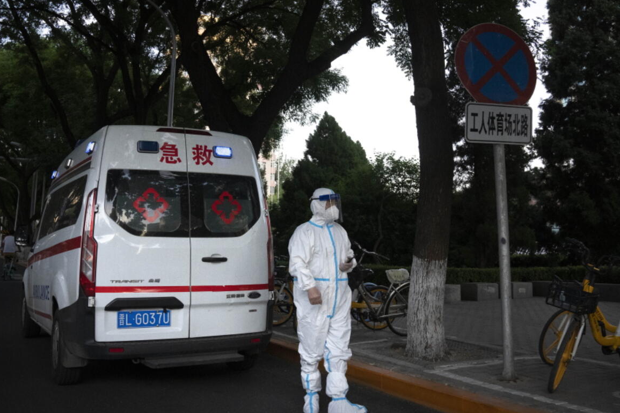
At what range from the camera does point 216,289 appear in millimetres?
5981

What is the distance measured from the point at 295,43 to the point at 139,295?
6669 mm

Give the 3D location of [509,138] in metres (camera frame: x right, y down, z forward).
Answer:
(1.74, -0.59, 5.78)

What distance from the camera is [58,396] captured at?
18.5 feet

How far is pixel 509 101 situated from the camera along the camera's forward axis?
230 inches

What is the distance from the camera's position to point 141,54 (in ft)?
60.4

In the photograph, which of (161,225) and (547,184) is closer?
(161,225)

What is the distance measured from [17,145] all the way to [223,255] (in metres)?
32.0

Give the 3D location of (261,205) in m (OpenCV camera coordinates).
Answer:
(-0.48, -0.01, 6.46)

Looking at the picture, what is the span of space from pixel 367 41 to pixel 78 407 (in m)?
8.44

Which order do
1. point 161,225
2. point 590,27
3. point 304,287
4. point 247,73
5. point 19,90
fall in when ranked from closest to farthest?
1. point 304,287
2. point 161,225
3. point 247,73
4. point 590,27
5. point 19,90

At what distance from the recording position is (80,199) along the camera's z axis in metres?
6.12

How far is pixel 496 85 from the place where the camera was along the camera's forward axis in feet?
19.0

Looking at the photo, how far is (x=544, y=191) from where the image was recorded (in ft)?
78.3

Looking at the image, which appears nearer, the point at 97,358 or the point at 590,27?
the point at 97,358

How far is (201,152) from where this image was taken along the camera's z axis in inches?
249

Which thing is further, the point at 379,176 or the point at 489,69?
the point at 379,176

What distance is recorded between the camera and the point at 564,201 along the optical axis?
22698 millimetres

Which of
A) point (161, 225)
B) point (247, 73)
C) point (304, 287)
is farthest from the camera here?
point (247, 73)

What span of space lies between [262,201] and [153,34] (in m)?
15.0

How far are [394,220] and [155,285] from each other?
2052cm

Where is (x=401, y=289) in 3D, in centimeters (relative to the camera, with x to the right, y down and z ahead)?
(125, 114, 902)

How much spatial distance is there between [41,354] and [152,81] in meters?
17.7
